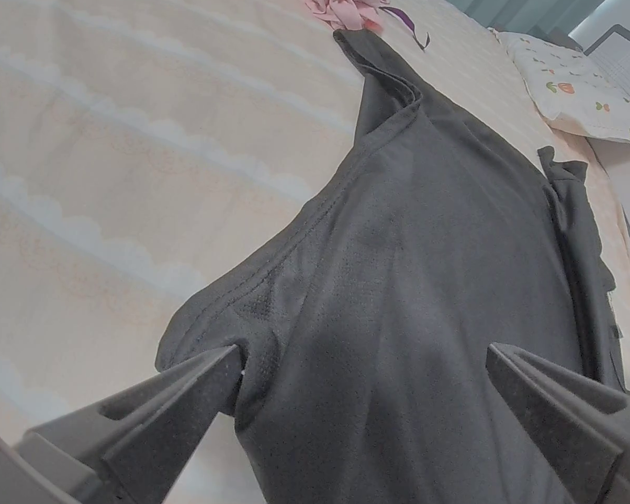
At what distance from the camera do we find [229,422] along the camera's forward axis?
0.109 m

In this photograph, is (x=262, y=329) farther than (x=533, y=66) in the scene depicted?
No

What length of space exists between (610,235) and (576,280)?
37.8cm

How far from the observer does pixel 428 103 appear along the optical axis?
0.803 feet

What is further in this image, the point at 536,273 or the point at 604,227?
the point at 604,227

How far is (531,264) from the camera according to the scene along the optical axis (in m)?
0.218

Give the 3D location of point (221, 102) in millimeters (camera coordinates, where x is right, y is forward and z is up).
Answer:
(-68, 170, 102)

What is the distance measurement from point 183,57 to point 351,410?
0.855ft

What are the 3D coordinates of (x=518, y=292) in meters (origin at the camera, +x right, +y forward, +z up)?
(0.174, 0.196, -0.041)

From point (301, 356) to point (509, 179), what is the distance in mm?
292

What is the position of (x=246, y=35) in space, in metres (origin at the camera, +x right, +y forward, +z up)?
(-0.072, 0.206, 0.198)

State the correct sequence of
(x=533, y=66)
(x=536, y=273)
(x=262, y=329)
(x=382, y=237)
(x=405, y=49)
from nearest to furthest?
(x=262, y=329), (x=382, y=237), (x=536, y=273), (x=405, y=49), (x=533, y=66)

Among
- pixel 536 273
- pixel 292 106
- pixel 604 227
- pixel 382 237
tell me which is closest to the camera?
pixel 382 237

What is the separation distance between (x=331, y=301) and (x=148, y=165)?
0.126 meters

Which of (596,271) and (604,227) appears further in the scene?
(604,227)

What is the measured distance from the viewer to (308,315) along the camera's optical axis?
133mm

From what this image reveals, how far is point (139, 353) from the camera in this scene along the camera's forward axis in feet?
0.354

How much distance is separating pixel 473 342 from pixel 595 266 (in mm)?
219

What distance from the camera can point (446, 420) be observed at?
5.32 inches

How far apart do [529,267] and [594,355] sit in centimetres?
12.8

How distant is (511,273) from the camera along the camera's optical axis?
0.201 m

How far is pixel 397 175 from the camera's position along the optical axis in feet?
0.632

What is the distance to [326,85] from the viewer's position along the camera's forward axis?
0.698ft
